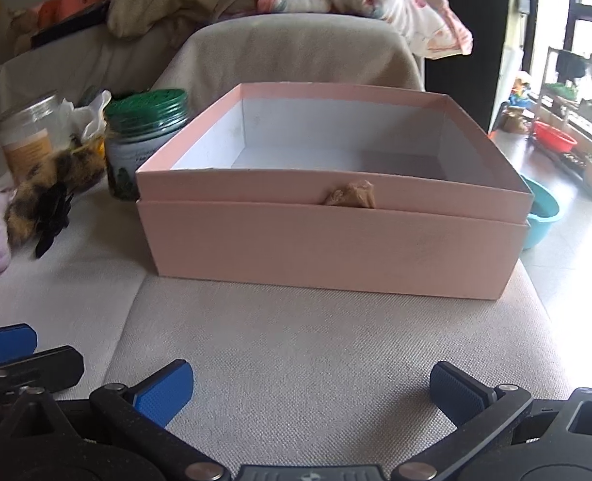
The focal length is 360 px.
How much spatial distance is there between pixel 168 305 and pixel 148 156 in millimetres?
110

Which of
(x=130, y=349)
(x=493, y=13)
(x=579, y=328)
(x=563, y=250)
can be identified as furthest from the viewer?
(x=563, y=250)

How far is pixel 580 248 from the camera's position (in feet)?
3.78

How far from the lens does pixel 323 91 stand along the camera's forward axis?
12.32 inches

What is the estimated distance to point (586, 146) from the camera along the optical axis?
5.591 ft

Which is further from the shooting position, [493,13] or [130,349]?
[493,13]

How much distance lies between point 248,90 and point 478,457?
13.00 inches

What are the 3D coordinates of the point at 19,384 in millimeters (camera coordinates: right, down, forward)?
(-113, 53, 106)

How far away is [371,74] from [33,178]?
0.34m

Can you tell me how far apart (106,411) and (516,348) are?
0.584ft

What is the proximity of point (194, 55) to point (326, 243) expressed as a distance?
330 millimetres

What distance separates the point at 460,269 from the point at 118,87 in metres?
1.14

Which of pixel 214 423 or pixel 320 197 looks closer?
pixel 214 423

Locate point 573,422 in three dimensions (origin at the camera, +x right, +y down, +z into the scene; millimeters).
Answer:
(66, 41, 59)

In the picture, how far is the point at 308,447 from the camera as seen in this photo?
0.400 feet

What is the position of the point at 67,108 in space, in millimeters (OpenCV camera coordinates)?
(-226, -138, 291)

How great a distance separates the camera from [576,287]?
97.3cm

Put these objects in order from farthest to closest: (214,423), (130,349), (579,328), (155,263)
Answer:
1. (579,328)
2. (155,263)
3. (130,349)
4. (214,423)

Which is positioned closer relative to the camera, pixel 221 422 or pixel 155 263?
pixel 221 422

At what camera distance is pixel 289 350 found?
16.0 centimetres

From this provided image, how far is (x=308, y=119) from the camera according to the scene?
32.8 centimetres

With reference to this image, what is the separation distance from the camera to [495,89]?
0.83 metres

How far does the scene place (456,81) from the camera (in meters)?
0.82
